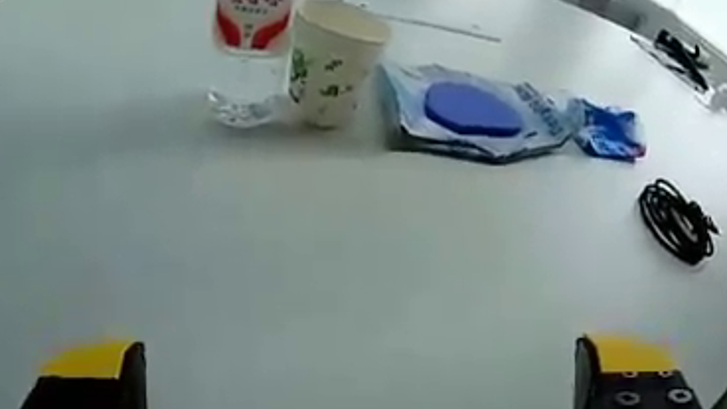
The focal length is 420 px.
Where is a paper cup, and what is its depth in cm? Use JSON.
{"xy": [336, 36], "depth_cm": 26.0}
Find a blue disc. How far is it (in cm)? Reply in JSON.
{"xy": [463, 107], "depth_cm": 37.6}
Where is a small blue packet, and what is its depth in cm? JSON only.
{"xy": [548, 121], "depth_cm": 40.6}
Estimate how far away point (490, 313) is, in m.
0.22
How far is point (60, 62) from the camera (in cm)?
29.4
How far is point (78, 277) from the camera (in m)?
0.17
